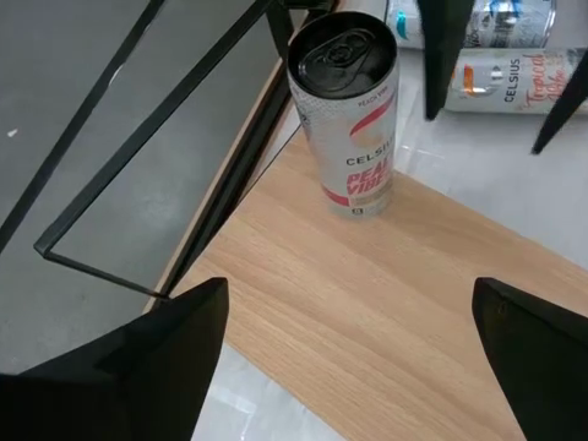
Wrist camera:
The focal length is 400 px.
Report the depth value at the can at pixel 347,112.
That's 19.0cm.

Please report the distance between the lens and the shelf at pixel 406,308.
29.1cm.

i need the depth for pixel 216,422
It's about 33.3cm away.

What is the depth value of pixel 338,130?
Pixel 338,130 sits about 20.4cm away.

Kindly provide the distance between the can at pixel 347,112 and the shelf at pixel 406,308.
Just about 16.5cm.

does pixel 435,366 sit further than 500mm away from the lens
no

